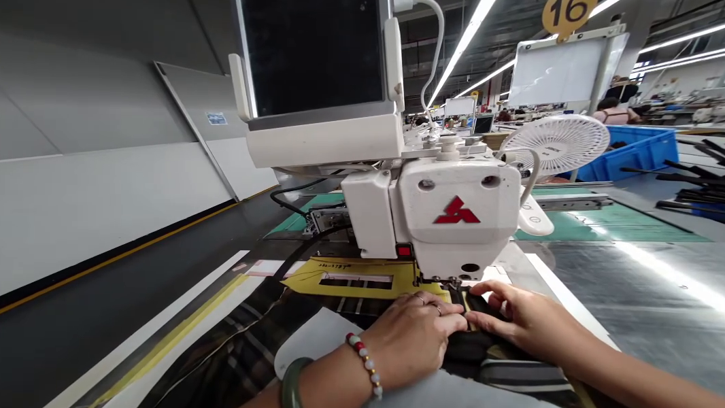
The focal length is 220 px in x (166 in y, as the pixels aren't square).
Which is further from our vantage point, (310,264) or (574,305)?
(310,264)

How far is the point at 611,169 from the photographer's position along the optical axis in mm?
985

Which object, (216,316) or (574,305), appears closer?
(574,305)

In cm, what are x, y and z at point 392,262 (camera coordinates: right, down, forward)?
(5.4, 13.7, 38.9)

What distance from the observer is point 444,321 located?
219 millimetres

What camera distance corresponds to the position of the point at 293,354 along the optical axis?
0.251m

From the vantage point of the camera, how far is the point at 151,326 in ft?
1.125

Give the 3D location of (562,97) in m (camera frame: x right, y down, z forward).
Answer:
(0.651, -0.458, 0.671)

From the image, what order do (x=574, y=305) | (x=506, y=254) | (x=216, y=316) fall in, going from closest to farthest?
(x=574, y=305) → (x=216, y=316) → (x=506, y=254)

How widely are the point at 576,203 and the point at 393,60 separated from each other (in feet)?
1.829

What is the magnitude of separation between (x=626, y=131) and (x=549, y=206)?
1186 millimetres

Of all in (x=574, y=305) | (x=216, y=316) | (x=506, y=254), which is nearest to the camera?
(x=574, y=305)

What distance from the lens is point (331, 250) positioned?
44.2 cm

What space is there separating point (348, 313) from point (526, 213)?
283 mm

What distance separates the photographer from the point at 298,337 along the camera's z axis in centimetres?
26.6

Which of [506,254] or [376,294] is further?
[506,254]

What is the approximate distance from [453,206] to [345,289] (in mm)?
261

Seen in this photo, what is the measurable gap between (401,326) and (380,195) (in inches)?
6.89

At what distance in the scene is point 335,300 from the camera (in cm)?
33.4

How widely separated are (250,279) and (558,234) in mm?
631

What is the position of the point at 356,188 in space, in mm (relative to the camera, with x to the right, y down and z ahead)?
(-6, -20, 203)

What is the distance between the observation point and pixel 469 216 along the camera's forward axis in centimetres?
18.7

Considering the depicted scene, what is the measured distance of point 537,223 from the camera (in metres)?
0.214
